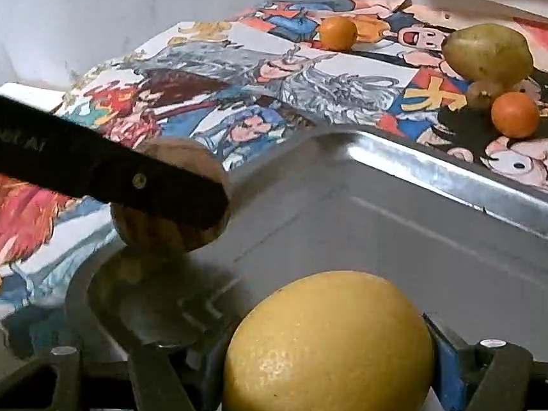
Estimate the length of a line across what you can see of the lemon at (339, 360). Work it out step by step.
Physical span ≈ 4.9 cm
Edge pixels: (225, 360), (432, 360)
Span in pixels = 432 − 225 = 207 px
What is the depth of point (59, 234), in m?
0.24
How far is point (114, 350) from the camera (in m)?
0.17
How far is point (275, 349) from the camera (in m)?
0.10
